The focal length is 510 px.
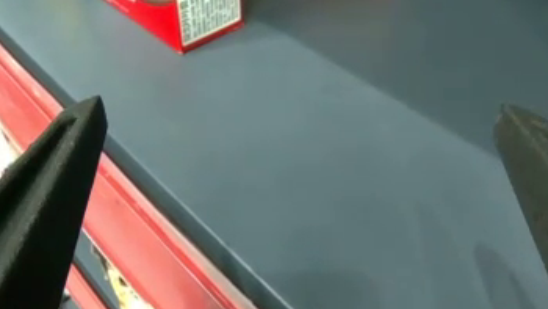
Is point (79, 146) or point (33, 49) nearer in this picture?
point (79, 146)

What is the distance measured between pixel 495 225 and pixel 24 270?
175mm

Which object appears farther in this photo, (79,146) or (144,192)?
(144,192)

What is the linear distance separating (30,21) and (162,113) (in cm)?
12.6

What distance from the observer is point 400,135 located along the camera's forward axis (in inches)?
9.26

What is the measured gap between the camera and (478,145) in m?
0.231

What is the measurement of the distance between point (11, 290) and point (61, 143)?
0.035m

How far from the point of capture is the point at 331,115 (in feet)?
0.804

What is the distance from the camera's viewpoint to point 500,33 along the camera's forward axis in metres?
0.289

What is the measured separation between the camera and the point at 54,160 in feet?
0.323

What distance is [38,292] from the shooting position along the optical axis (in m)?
0.086

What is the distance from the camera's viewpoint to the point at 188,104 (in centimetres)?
25.4

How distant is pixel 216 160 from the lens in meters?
0.229

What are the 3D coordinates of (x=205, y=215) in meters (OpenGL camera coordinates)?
(-0.028, -0.025, -0.210)

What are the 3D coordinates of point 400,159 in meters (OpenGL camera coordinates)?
(0.055, -0.002, -0.226)

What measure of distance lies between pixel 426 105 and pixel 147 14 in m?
0.164

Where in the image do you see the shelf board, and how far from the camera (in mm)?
(379, 210), 208 mm

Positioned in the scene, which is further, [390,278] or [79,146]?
[390,278]
